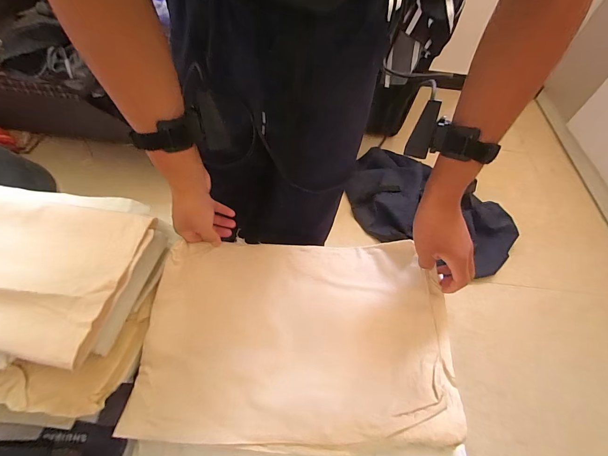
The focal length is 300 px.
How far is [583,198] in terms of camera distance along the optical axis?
136.1 centimetres

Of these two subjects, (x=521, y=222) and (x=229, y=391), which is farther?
(x=521, y=222)

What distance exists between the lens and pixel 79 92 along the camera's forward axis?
106.8 centimetres

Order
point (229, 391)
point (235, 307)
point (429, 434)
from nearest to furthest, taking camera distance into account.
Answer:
1. point (429, 434)
2. point (229, 391)
3. point (235, 307)

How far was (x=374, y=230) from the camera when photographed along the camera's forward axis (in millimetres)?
1211

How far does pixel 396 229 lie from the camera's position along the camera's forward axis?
1192 millimetres

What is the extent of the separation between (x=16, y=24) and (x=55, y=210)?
44.26 inches

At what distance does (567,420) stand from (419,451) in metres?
0.90

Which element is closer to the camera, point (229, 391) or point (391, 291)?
point (229, 391)

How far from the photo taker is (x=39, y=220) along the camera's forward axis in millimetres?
457

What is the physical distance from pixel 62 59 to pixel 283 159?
105.1 centimetres

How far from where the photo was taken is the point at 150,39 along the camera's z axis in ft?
0.97

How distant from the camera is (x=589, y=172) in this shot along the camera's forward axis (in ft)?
4.51

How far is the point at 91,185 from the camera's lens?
1.40 metres

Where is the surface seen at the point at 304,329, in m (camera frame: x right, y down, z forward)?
(0.000, 0.149, 0.435)

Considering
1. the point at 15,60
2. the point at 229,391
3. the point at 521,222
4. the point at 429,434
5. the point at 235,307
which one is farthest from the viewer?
the point at 521,222

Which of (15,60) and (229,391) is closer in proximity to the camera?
(229,391)

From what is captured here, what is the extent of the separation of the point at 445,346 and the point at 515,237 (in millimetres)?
1019

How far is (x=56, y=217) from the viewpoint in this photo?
1.517ft

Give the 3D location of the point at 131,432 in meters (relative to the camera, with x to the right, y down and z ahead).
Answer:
(-0.215, 0.256, 0.368)

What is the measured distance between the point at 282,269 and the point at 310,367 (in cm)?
15.1

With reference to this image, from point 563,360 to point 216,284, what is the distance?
119.4 centimetres

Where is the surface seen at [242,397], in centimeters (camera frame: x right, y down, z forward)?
(-7.9, 22.1, 38.4)
